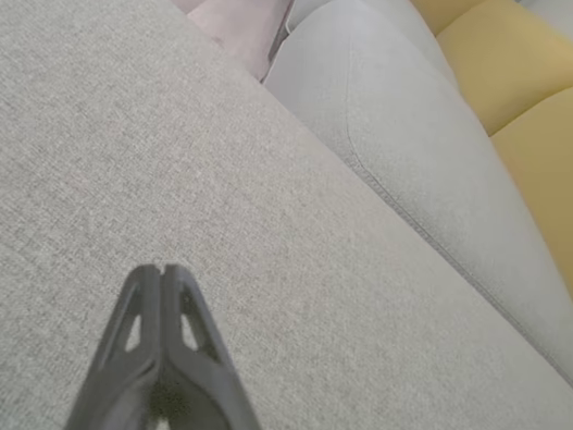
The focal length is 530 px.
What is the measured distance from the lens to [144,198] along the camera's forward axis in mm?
204

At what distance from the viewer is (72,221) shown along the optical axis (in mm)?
170

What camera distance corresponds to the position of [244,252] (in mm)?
234

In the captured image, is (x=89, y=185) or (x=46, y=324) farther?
(x=89, y=185)

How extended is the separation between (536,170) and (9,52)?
4.627ft

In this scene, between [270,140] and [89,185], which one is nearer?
[89,185]

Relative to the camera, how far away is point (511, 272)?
0.751m

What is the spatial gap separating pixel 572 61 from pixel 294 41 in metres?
0.860

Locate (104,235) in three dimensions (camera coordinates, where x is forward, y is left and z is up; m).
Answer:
(0.178, 0.063, -0.007)

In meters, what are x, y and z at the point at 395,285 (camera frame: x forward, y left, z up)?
(0.333, -0.061, -0.042)

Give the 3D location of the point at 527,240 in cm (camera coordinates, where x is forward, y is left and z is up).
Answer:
(90.9, -35.8, -4.0)

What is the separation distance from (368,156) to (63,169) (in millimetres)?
517

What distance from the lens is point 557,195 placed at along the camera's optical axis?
51.51 inches

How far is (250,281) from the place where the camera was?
22.4cm

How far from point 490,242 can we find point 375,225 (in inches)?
16.55

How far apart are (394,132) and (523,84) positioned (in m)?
1.208

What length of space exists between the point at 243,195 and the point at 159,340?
0.185m

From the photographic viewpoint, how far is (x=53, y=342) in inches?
5.56

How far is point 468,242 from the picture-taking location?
70.7 cm

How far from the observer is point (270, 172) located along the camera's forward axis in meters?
0.302

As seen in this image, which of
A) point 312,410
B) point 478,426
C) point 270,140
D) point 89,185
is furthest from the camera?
point 270,140

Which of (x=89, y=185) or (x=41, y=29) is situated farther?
(x=41, y=29)

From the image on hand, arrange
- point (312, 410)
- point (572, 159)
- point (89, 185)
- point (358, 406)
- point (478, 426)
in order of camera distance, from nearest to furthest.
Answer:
point (89, 185) < point (312, 410) < point (358, 406) < point (478, 426) < point (572, 159)
